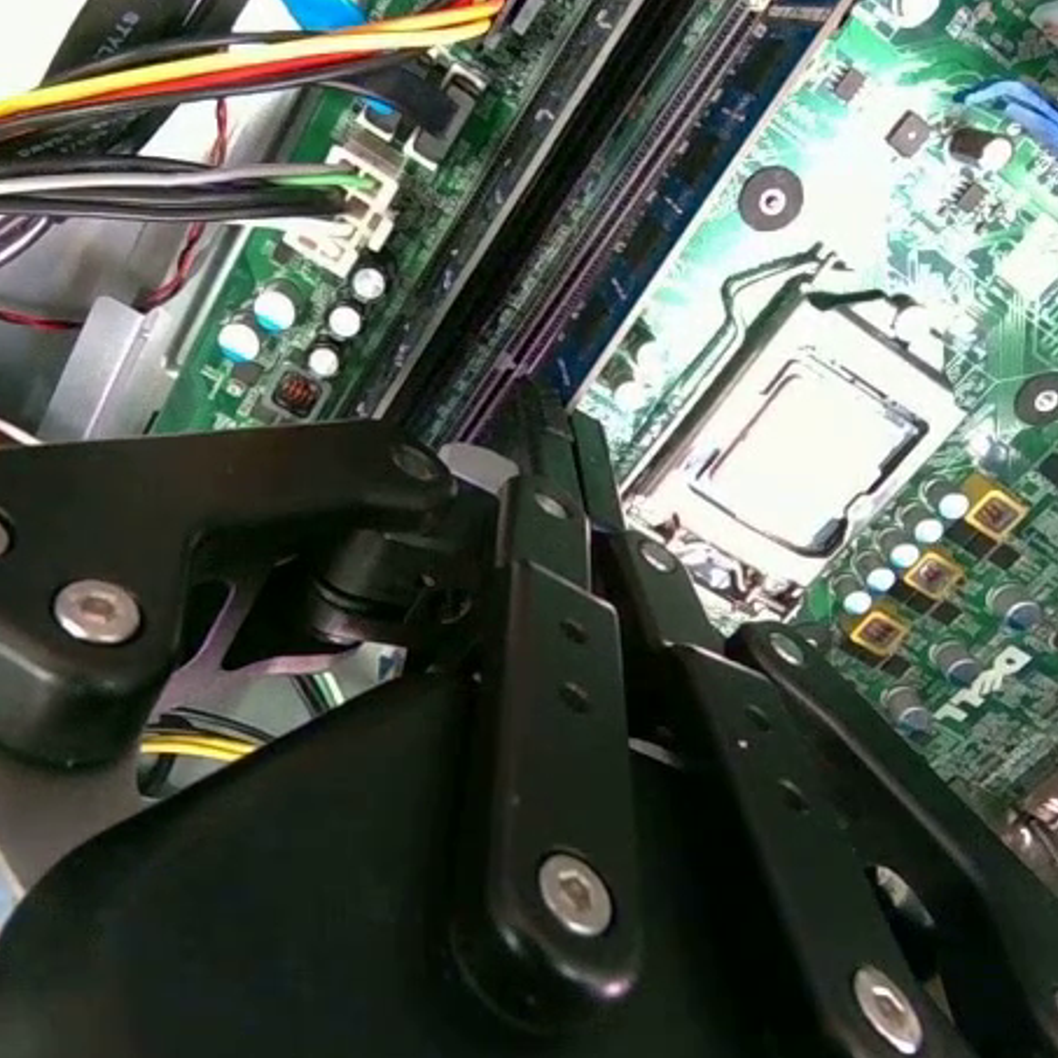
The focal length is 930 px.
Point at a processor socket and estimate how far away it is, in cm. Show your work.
Position in the image: (823, 416)
Endpoints: (711, 542), (890, 337)
Size in pixels = √((890 - 711)² + (542 - 337)²) = 272 px
True size ≈ 5.5 cm
Depth = focal length · true size / size in pixels = 930 · 5.5 / 272 = 18.8 cm
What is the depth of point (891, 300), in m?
0.181
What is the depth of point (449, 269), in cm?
16.3
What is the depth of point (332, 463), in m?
0.106
